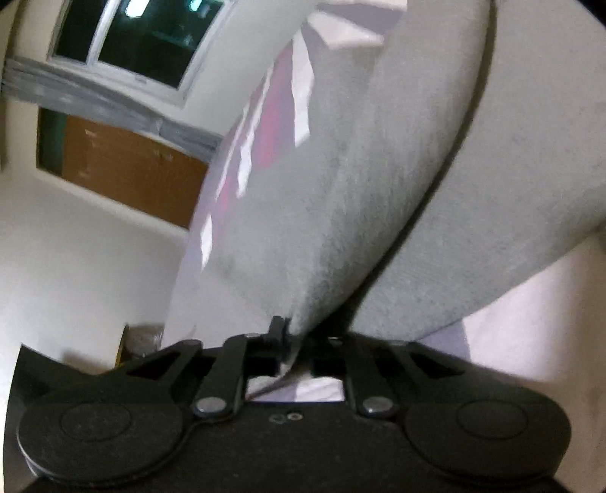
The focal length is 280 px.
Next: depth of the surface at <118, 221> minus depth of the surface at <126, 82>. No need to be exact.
Subtracting the depth of the surface at <126, 82> from that of the surface at <118, 221> gives 70 cm.
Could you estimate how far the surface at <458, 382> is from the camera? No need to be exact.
The camera depth at the surface at <458, 382> is 6 cm.
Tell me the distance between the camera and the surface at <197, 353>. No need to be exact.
From the lens, the surface at <197, 353> is about 8 cm away.
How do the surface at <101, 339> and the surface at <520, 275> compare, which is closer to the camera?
Comparing how far the surface at <101, 339> and the surface at <520, 275> are from the camera, the nearer is the surface at <520, 275>.
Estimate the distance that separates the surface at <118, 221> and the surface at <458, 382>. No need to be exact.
As the crow flies, the surface at <118, 221> to the surface at <458, 382> is 274 cm.
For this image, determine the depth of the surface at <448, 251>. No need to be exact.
The surface at <448, 251> appears at a camera distance of 10 cm.
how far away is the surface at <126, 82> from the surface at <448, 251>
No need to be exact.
Taking depth into account, the surface at <448, 251> and the surface at <126, 82> are 234 cm apart.
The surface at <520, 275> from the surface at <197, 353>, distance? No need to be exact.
Measured point to point, the surface at <520, 275> and the surface at <197, 353> are 11 cm apart.
